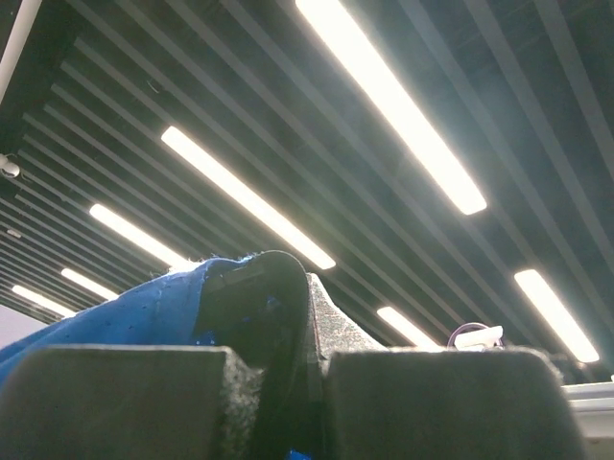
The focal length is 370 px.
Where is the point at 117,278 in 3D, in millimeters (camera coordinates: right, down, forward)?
(-1511, 337, 2919)

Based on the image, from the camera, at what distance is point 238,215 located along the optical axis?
2.17 m

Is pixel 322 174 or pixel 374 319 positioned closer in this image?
pixel 322 174

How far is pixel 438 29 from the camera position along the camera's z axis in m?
1.24

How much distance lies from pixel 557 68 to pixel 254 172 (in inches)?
52.39

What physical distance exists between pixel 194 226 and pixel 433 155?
4.805ft

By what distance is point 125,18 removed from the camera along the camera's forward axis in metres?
1.40

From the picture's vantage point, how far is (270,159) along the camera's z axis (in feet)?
5.91

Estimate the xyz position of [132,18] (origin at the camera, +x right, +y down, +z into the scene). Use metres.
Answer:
(-0.667, -0.824, 1.393)

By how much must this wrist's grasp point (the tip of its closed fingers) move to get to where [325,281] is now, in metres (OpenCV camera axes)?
(0.114, 0.278, 2.278)

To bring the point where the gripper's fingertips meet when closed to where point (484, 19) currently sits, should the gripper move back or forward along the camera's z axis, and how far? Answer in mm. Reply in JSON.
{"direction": "forward", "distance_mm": 1028}

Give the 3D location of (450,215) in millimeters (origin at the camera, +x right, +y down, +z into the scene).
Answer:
(708, -103, 1854)

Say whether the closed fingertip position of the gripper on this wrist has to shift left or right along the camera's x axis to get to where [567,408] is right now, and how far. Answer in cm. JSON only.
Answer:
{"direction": "right", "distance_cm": 2.5}

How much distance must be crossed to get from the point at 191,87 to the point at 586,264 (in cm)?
213.8

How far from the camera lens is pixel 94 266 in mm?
2839

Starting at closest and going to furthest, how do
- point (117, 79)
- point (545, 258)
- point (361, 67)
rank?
point (361, 67), point (117, 79), point (545, 258)

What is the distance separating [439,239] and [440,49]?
0.94m

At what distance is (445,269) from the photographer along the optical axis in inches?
84.52

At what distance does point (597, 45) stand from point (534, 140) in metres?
0.37

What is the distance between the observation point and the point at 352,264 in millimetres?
2286

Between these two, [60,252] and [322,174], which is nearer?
[322,174]

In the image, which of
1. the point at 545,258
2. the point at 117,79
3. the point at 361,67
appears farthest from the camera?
the point at 545,258

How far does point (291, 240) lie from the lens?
2169mm

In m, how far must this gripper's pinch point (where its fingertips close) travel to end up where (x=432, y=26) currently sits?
1.35

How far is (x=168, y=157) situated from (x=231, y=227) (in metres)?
0.55

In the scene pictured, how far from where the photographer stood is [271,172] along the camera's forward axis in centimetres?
182.6

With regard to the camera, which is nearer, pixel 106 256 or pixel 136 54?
pixel 136 54
